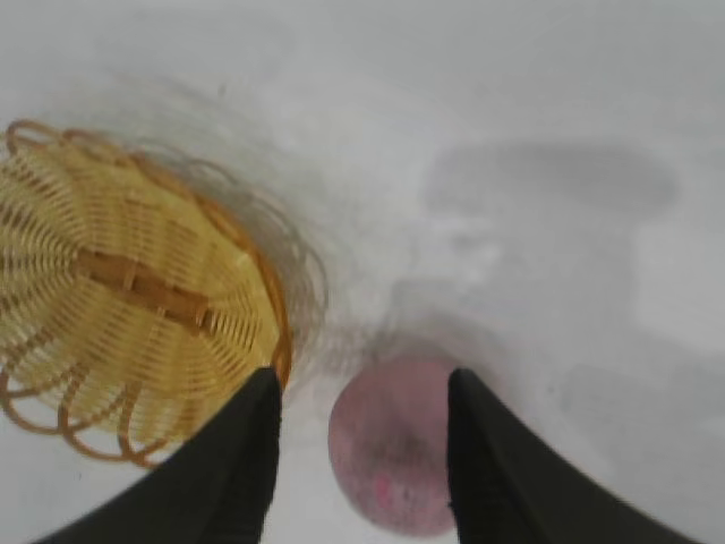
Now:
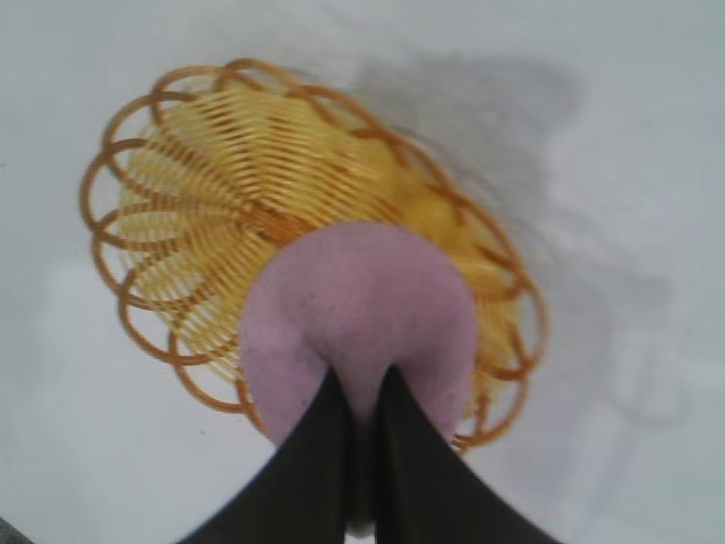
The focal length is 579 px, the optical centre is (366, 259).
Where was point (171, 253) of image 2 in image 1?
[13, 306]
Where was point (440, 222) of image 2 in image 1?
[205, 226]
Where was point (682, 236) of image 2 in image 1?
[442, 203]
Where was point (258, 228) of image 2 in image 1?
[89, 271]
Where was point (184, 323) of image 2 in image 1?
[19, 364]
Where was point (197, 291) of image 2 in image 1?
[36, 336]
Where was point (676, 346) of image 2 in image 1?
[463, 310]
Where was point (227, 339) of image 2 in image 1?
[60, 375]
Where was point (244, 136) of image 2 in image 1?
[59, 191]
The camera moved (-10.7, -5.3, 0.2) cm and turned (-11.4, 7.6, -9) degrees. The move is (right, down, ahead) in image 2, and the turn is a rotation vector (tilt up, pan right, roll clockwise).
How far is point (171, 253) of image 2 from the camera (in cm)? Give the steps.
Same point in image 1: (13, 306)
Lens distortion: small
With the camera's turn undone = (13, 306) rotated by (11.4, -7.6, 9) degrees = (-102, 121)
Shift in x = -102 - 171 = -273 px
Pixels from centre = -102 - 366 = -468 px
Depth = (focal length × move right - pixels from centre × move ahead) / shift = (579 × (-10.7) - (-468) × 0.2) / (-273) = (-6195.3 - (-93.6)) / (-273) = -6101.7 / (-273) = 22.4 cm
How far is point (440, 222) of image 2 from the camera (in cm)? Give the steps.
Same point in image 1: (205, 226)
Lens distortion: small
With the camera's turn undone = (205, 226) rotated by (11.4, -7.6, 9) degrees = (128, 69)
Shift in x = 128 - 440 = -312 px
Pixels from centre = 128 - 366 = -238 px
Depth = (focal length × move right - pixels from centre × move ahead) / shift = (579 × (-10.7) - (-238) × 0.2) / (-312) = (-6195.3 - (-47.6)) / (-312) = -6147.7 / (-312) = 19.7 cm
